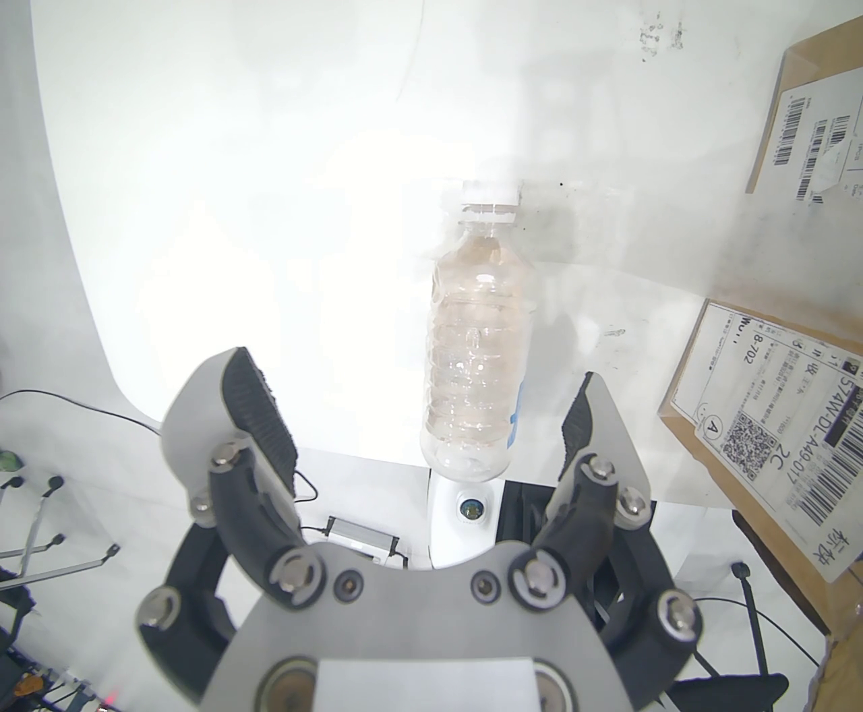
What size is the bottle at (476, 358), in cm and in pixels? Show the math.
Physical size ~ 17.3 cm
Edges: (465, 481), (494, 184)
Size in the image = sqrt((494 - 465)**2 + (481 - 184)**2) = 298 px
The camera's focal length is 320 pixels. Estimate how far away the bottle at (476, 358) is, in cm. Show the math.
Distance from the camera = focal length * physical size / size in the image = 320 * 17.3 / 298 = 18.6 cm
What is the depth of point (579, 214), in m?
0.193
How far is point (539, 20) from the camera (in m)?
0.155
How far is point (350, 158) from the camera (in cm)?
19.6
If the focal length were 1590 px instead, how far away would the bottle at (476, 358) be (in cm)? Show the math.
Distance from the camera = focal length * physical size / size in the image = 1590 * 17.3 / 298 = 92.3 cm
